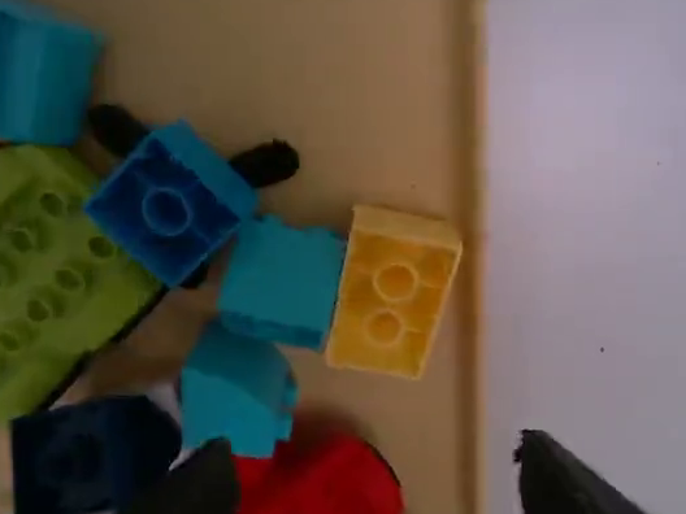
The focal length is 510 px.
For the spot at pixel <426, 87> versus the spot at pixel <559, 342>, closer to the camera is the spot at pixel <426, 87>.
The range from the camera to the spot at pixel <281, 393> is 6.7 inches.
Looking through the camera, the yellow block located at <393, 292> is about 5.9 inches away.
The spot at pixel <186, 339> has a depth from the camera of 7.4 inches.
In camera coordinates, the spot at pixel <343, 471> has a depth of 6.8 inches.
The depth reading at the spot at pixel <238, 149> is 6.3 inches.
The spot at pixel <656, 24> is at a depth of 5.5 inches.
